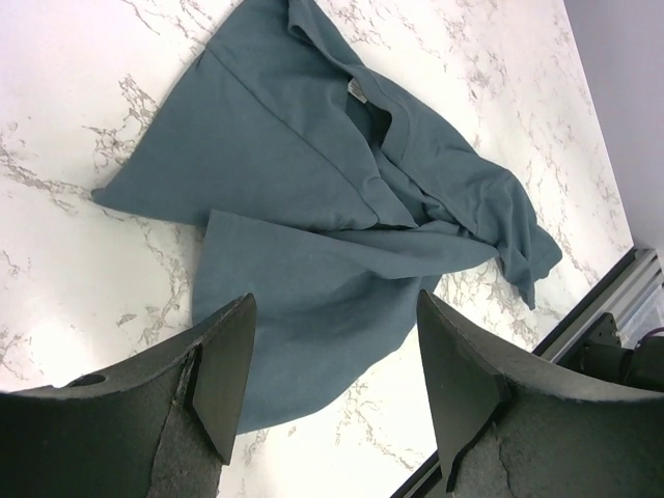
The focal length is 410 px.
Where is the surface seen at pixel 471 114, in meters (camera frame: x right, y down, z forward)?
(0.173, -0.176, 0.525)

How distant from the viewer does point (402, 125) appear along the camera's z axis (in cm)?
40.9

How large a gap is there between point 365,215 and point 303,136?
94mm

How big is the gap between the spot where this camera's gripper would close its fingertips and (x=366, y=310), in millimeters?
247

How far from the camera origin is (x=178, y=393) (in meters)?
0.080

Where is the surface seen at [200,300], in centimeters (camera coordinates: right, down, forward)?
(-11.7, 4.2, 34.6)

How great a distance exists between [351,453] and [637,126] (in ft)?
2.324

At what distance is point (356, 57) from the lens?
0.409 metres

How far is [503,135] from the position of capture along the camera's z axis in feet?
1.824

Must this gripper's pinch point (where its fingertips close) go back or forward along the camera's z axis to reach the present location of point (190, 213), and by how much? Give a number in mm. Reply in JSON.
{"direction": "forward", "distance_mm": 175}

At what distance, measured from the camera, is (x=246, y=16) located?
371mm

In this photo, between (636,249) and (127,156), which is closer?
(127,156)

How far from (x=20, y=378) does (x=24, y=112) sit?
19.1cm

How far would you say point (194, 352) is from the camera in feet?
0.298

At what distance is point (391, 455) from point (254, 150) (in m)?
0.353

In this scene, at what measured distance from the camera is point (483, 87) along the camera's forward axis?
1.769ft

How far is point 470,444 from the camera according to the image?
0.294 ft

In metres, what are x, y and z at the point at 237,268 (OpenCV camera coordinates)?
(-0.086, 0.015, 0.347)

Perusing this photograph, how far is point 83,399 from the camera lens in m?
0.051

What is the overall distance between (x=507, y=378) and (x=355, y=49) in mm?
438

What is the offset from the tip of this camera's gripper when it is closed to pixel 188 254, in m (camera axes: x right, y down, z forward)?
(-0.126, -0.015, 0.196)

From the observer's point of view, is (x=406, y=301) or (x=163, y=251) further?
(x=406, y=301)

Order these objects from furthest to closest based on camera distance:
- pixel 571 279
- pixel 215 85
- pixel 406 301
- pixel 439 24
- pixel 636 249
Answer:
pixel 636 249 → pixel 571 279 → pixel 439 24 → pixel 406 301 → pixel 215 85

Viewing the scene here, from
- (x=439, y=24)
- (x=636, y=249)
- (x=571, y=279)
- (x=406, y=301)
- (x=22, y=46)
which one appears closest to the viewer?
(x=22, y=46)

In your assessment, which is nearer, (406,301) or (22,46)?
(22,46)

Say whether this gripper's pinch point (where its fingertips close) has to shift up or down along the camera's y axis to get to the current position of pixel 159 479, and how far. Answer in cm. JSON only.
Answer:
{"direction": "down", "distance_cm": 2.3}

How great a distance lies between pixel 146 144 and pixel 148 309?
0.440ft
